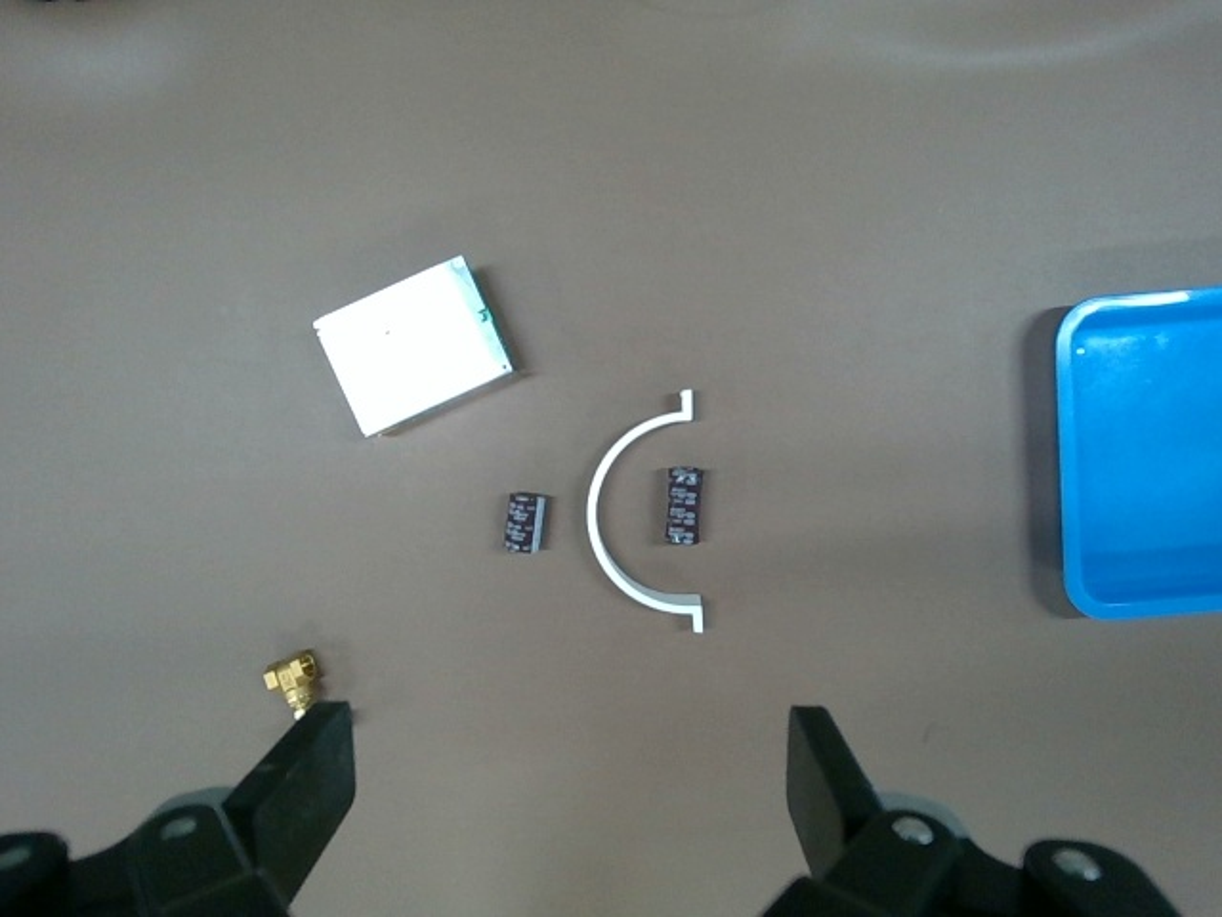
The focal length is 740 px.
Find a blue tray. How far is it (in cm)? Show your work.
Location: (1138, 358)
Endpoints: (1138, 295), (1138, 616)
Size in the image = 616 - 295 = 321 px
Actual size ≈ 26.1 cm
Depth = focal length * actual size / size in the image = 740 * 26.1 / 321 = 60.2 cm
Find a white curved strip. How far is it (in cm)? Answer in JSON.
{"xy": [676, 602], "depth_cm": 61.4}
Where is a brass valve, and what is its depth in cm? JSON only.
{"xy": [291, 677], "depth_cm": 61.5}
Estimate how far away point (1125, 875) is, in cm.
9.4
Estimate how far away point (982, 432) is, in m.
0.622
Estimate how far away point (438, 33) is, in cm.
59.9
